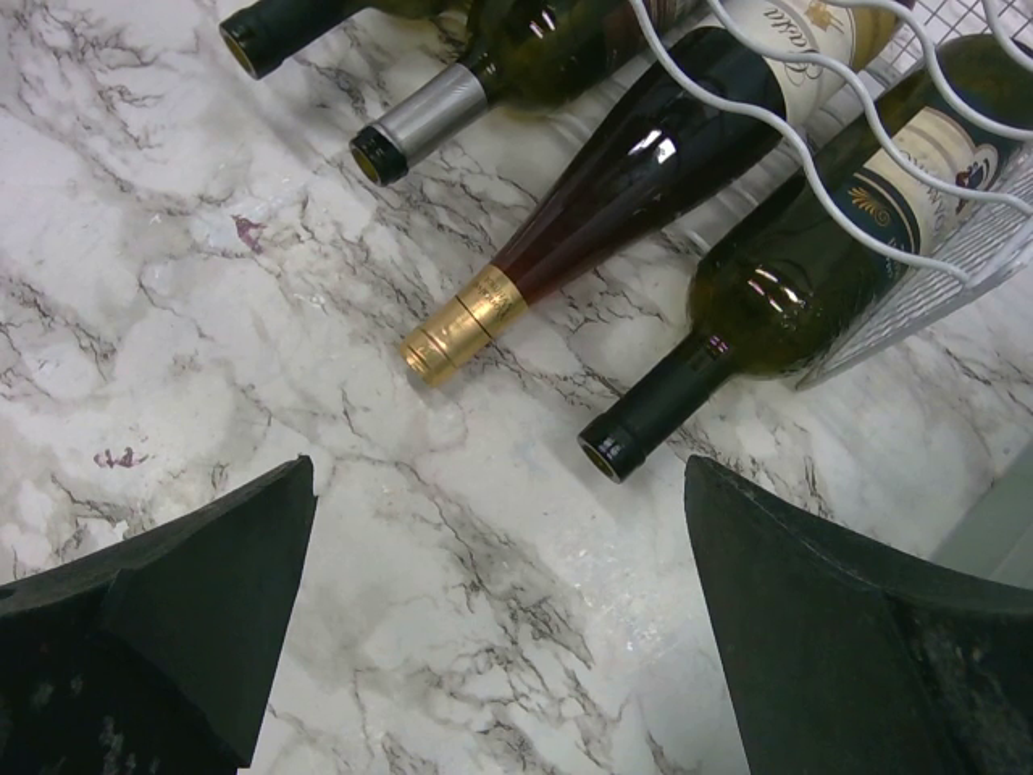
If the image is revealed gradually from the bottom up, which of the wine bottle at (786, 283) or the green bottle at (536, 52) appears first?
The wine bottle
If a banner gradually covered the image from the bottom up, which of the gold cap at (489, 302) or the green bottle at (536, 52) would be hidden first?
The gold cap
Would a hand coming straight in from the right edge of the frame pass the gold cap at (489, 302)'s horizontal position before reaching the wine bottle at (786, 283)'s?
No
In a mirror-image copy of the picture, is the wine bottle at (786, 283) farther right than the green bottle at (536, 52)?
No
